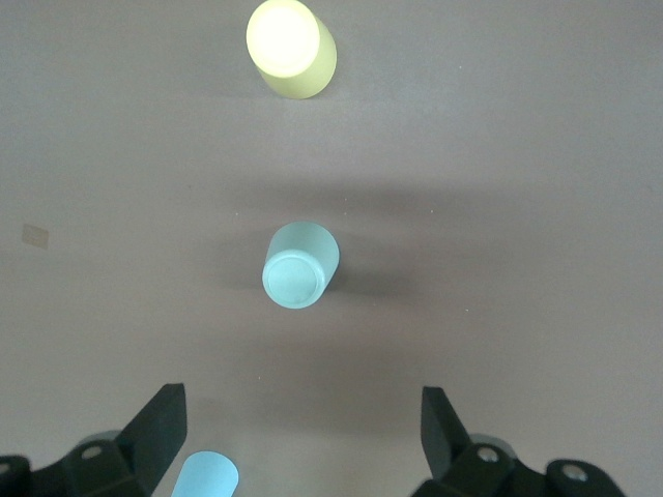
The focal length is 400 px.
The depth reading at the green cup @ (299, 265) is 0.353 meters.
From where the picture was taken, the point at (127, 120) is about 0.410 meters away.
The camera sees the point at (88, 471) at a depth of 0.099 meters.
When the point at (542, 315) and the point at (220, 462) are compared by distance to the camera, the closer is the point at (542, 315).
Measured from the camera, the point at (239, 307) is 0.460 meters away.
